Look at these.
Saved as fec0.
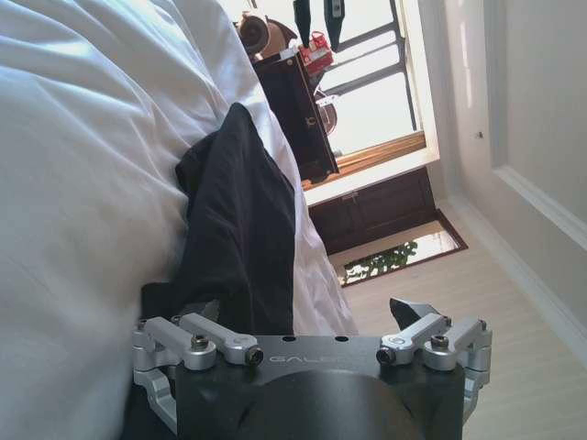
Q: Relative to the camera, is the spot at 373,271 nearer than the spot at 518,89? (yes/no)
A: no
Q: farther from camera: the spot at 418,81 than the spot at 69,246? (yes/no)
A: yes
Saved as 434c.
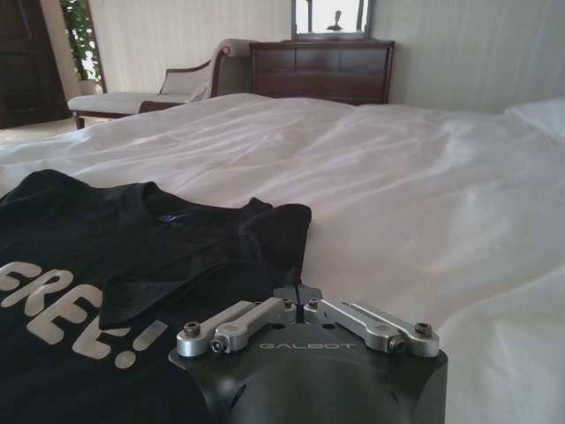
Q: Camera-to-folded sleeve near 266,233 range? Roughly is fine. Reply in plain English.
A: Seen from the camera, the folded sleeve near 266,233 lies at a depth of 0.4 meters.
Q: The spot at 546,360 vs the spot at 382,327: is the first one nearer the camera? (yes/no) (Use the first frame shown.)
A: yes
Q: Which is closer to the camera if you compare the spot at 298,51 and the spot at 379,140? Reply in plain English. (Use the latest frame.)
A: When the spot at 298,51 and the spot at 379,140 are compared by distance to the camera, the closer is the spot at 379,140.
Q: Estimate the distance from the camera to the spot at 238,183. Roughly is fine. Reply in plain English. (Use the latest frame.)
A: Measured from the camera, the spot at 238,183 is 0.5 meters away.
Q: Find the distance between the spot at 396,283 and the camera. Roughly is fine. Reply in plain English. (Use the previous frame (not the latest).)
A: The range from the camera to the spot at 396,283 is 4.6 meters.
